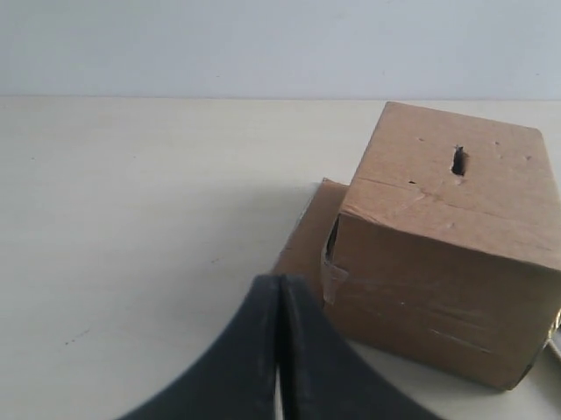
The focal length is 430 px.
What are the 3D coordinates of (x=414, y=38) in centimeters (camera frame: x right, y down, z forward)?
(19.9, -22.4, 63.9)

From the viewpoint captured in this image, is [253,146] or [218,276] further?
[253,146]

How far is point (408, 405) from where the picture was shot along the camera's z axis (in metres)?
0.063

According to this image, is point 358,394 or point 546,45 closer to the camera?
point 358,394

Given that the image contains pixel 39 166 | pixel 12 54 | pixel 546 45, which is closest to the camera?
pixel 39 166

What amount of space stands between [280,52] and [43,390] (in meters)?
0.512

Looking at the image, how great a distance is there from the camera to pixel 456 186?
0.959 feet

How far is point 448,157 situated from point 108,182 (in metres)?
0.347

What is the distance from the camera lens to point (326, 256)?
0.282 metres

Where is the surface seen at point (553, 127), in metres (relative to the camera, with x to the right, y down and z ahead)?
(0.396, -0.092, 0.629)

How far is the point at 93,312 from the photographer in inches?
12.97

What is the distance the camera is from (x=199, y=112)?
2.066 feet

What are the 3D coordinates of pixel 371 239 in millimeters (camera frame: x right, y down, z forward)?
(55, 29, 257)

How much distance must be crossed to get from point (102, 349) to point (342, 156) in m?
0.346

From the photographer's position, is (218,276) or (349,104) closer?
(218,276)

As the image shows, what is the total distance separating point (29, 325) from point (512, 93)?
0.730 meters

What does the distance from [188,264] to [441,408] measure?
218 millimetres

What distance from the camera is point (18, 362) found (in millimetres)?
293

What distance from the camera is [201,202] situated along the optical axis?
0.449 meters

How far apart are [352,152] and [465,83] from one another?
10.93 inches

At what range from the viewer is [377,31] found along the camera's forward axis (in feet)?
2.062

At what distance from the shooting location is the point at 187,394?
6.4 centimetres

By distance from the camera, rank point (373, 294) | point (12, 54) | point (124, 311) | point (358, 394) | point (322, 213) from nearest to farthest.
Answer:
point (358, 394), point (373, 294), point (124, 311), point (322, 213), point (12, 54)
